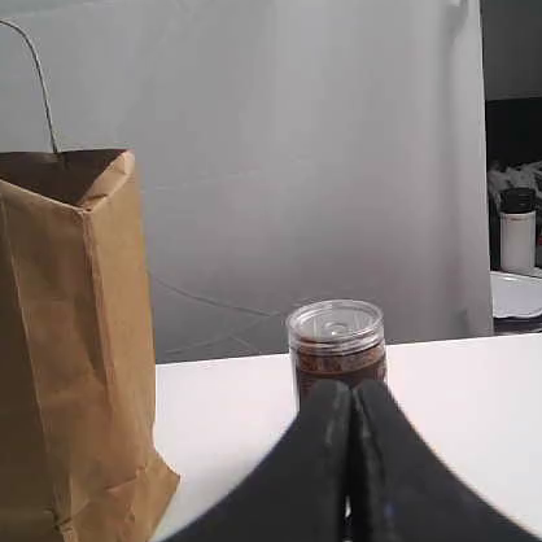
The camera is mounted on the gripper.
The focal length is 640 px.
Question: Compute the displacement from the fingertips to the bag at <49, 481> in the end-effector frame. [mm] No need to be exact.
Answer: left by 171, down by 170, forward by 215

